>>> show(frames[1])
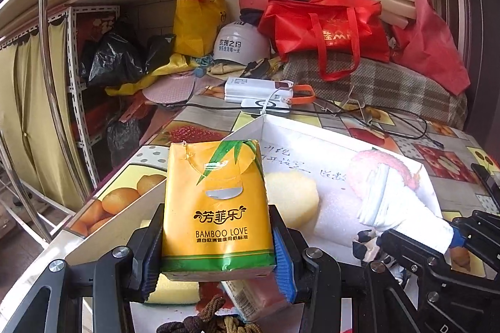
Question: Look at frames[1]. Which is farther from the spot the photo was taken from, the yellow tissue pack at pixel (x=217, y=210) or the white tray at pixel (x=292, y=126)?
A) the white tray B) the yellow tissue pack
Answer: A) the white tray

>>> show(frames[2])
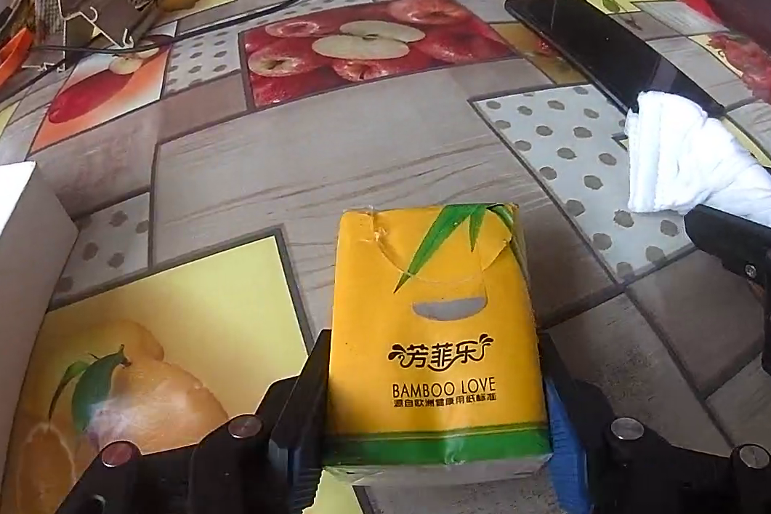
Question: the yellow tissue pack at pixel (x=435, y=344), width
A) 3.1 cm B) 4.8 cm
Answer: B) 4.8 cm

